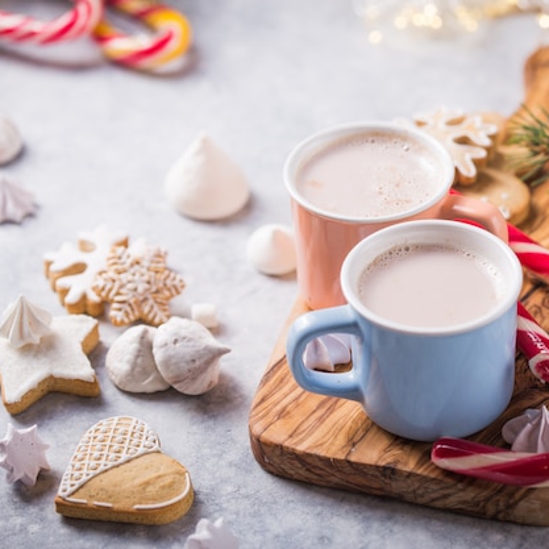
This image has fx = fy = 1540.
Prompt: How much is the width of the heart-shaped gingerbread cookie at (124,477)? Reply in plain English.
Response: For the heart-shaped gingerbread cookie at (124,477), the width is 2.2 inches.

